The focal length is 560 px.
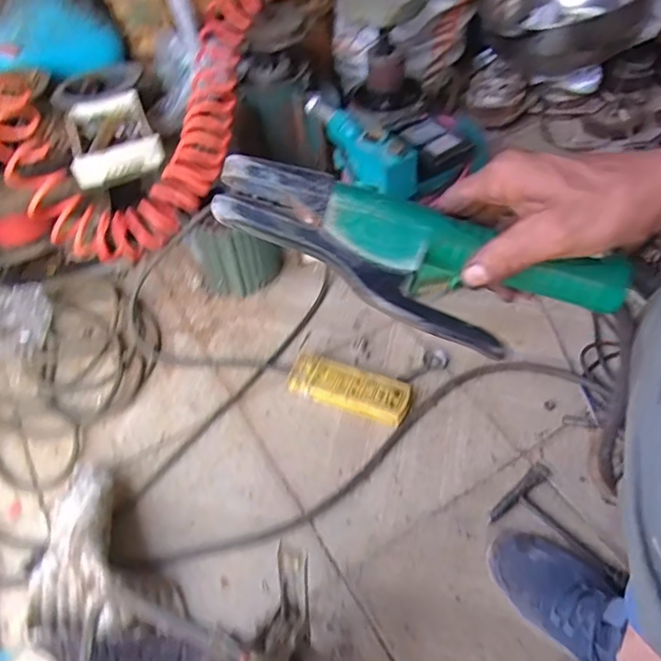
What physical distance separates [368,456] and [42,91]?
0.877 metres

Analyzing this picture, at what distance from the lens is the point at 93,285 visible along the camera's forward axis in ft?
3.338

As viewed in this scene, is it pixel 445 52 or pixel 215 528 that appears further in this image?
pixel 445 52

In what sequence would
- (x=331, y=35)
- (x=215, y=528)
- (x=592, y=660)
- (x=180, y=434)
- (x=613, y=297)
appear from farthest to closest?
(x=331, y=35) → (x=180, y=434) → (x=215, y=528) → (x=592, y=660) → (x=613, y=297)

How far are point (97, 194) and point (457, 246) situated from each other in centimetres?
73.0

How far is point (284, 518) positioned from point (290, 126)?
722 millimetres

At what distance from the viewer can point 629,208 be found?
0.304m

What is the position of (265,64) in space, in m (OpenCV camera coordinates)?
(-0.122, -0.499, 1.057)

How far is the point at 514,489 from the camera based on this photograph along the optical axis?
2.407ft

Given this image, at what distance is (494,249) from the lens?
329 millimetres

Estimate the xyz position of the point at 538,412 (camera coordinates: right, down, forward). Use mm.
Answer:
(302, 118, 819)

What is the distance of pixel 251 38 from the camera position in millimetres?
976

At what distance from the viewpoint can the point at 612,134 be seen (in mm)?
1211

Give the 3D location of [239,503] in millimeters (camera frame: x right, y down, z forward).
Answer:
(-122, 232, 759)

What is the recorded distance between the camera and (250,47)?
3.265 ft

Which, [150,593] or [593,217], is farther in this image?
[150,593]

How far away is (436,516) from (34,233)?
2.560ft

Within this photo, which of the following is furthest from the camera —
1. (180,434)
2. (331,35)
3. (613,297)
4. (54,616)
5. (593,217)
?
(331,35)

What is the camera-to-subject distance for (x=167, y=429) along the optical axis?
83.3 centimetres

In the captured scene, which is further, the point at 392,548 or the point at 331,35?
the point at 331,35

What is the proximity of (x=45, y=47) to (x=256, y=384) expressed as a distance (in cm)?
72.0

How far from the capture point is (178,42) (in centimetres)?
105.1

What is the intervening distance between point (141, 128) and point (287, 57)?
33.8cm
